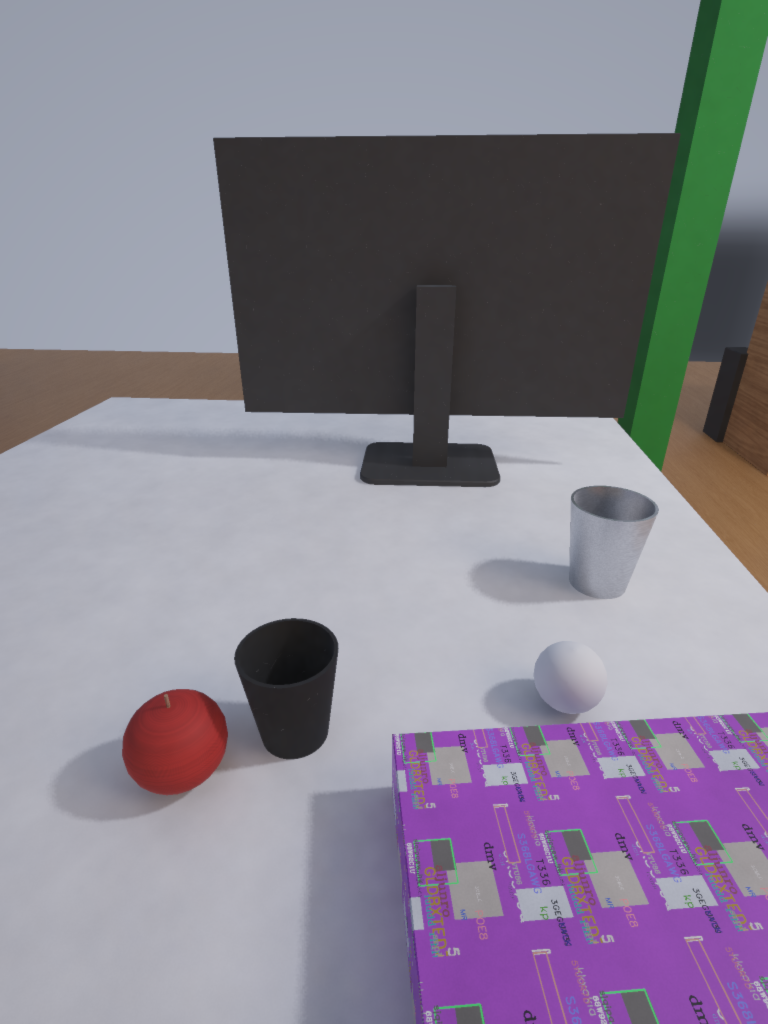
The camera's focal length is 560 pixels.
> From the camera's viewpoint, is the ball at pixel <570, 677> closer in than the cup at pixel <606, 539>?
yes
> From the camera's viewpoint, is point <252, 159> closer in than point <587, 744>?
no
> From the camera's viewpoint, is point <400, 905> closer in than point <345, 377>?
yes
